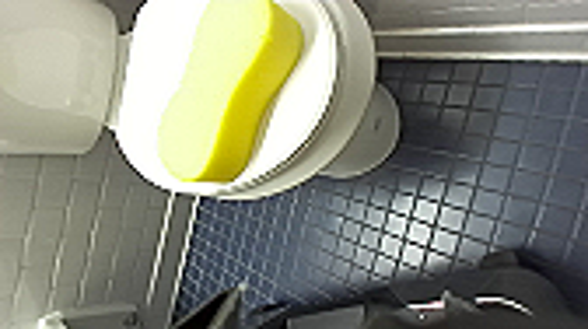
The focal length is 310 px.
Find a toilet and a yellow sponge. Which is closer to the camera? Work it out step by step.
Toilet: at (110, 71), depth ≈ 63.4 cm
Yellow sponge: at (246, 40), depth ≈ 32.6 cm
Comparison: 32.6 < 63.4
Closer: yellow sponge
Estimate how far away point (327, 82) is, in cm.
33.5
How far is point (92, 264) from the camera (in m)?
0.914
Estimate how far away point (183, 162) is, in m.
0.364
